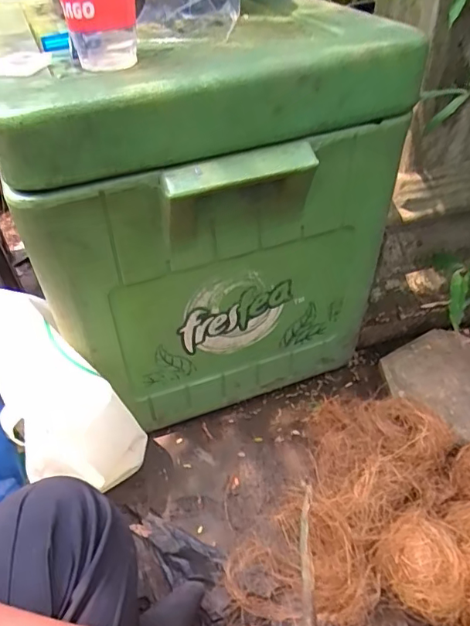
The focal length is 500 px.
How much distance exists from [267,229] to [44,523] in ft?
1.216

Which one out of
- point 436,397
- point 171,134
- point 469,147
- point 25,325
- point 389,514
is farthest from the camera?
point 469,147

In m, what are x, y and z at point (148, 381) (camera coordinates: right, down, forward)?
(-0.115, 0.091, 0.660)

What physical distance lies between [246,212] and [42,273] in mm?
222

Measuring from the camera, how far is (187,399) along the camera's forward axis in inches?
28.05

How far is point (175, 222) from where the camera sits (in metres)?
0.504

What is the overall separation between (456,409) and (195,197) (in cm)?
46.3

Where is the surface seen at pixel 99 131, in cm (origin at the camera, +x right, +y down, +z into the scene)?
(-11.4, -15.2, 42.3)

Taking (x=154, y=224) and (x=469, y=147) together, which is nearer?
(x=154, y=224)

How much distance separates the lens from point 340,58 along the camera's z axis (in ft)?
1.632

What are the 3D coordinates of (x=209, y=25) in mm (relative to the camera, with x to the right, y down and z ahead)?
(-31, -333, 599)

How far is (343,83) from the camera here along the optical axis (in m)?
0.505

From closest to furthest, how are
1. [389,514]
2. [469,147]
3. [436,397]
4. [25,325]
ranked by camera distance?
[389,514] < [25,325] < [436,397] < [469,147]

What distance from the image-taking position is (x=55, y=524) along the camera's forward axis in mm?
398

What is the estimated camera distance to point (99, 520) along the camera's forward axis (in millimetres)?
423

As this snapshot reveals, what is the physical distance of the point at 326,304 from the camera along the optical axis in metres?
0.702

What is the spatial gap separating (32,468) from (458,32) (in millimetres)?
751

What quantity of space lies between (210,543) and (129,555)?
203 mm

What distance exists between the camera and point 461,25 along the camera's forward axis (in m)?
0.684

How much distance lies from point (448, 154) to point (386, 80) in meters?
0.335

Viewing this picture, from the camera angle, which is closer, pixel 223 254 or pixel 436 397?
pixel 223 254

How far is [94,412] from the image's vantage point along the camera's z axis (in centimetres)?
51.6

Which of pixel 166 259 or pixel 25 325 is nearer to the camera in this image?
pixel 166 259
